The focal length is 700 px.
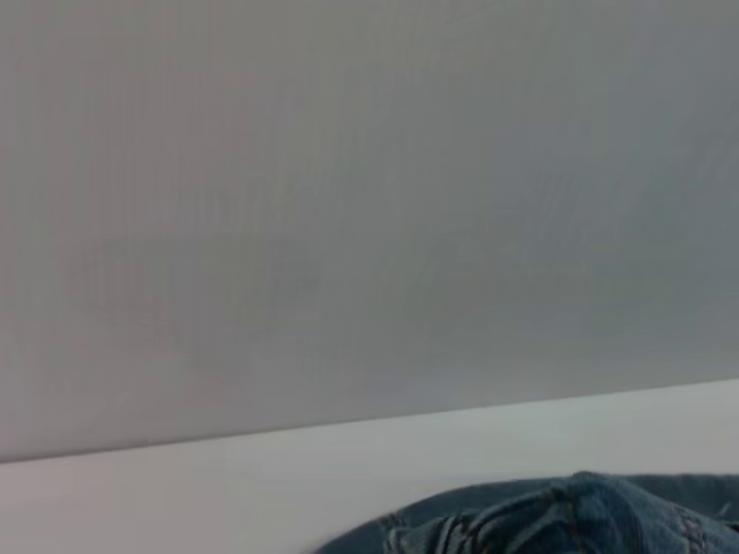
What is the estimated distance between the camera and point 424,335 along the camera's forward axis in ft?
1.200

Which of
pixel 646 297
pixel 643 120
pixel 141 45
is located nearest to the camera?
pixel 141 45

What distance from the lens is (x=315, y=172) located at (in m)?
0.279

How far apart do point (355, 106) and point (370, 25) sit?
0.101 feet

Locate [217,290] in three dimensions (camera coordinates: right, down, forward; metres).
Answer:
(-0.063, 0.004, 0.307)

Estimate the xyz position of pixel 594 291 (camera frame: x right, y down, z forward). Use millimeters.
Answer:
(124, 6, 379)

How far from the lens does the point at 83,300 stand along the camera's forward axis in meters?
0.291

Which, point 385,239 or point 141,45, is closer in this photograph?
point 141,45

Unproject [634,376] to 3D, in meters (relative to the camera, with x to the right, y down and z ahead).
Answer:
(0.169, 0.060, 0.440)

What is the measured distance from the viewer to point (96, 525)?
1.062 ft

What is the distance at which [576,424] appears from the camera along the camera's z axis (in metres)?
0.419

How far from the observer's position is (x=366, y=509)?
13.84 inches

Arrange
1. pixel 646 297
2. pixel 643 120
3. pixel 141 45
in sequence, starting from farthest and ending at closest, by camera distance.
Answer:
pixel 646 297, pixel 643 120, pixel 141 45

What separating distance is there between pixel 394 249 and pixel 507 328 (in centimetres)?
9.7

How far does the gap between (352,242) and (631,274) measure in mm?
162

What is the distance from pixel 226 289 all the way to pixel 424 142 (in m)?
0.106

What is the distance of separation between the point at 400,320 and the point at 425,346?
2.9 cm

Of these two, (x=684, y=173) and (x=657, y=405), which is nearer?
(x=684, y=173)

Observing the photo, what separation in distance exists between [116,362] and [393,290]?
0.131 meters

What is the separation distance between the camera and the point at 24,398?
31.8 cm

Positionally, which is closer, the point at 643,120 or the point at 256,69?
the point at 256,69

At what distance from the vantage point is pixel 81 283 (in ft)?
0.933

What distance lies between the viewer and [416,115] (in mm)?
274
